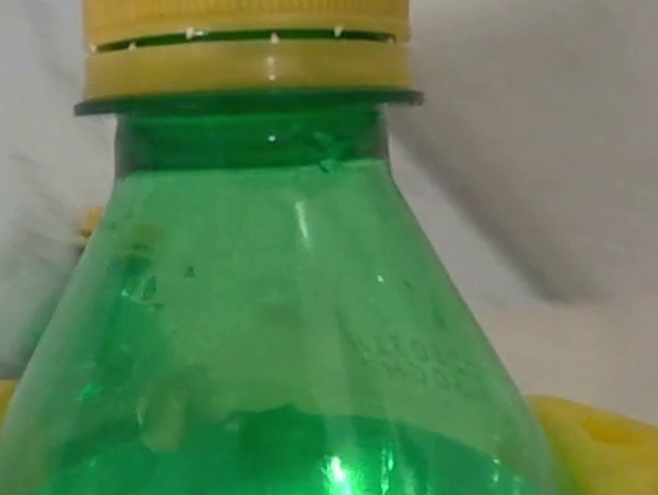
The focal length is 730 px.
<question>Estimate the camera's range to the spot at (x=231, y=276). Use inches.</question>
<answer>2.6 inches.</answer>
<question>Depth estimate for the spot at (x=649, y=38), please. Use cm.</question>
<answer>44.4 centimetres.</answer>
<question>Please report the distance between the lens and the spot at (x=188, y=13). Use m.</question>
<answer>0.069 metres.</answer>
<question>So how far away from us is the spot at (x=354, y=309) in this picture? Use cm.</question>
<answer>6.7 centimetres.</answer>
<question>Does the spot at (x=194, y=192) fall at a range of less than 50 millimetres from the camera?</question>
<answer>No.</answer>
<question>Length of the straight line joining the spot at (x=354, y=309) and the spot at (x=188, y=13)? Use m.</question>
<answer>0.033 metres.</answer>
